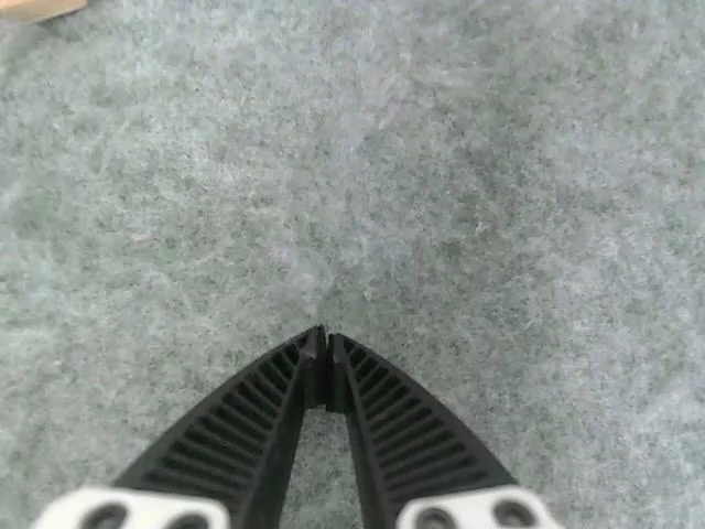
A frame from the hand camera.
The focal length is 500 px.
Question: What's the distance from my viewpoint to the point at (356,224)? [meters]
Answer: 0.136 m.

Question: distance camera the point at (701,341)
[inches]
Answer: 5.4 in.

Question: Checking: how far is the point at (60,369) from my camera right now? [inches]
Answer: 5.0 in.

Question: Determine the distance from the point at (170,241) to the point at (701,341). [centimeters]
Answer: 14.6 cm.

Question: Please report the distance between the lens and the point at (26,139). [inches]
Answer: 5.2 in.

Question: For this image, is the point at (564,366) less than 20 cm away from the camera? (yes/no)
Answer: Yes.

